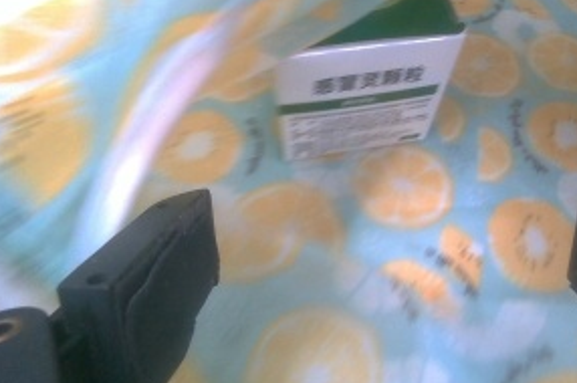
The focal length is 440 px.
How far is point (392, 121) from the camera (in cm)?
21.0
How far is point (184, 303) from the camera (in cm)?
7.8
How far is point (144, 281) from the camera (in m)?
0.067
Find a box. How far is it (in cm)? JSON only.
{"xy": [362, 87], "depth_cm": 18.3}
